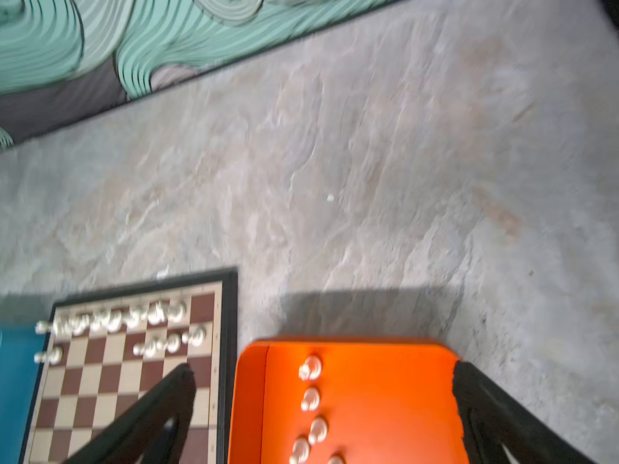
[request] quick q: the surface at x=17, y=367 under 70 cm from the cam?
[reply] Yes
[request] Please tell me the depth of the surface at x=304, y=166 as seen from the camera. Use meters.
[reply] 0.332 m
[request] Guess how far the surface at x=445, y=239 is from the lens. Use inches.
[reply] 10.0 in
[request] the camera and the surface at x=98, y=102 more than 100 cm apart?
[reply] No
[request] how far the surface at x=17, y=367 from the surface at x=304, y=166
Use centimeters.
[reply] 44.5 cm
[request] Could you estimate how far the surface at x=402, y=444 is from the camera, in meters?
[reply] 0.222 m
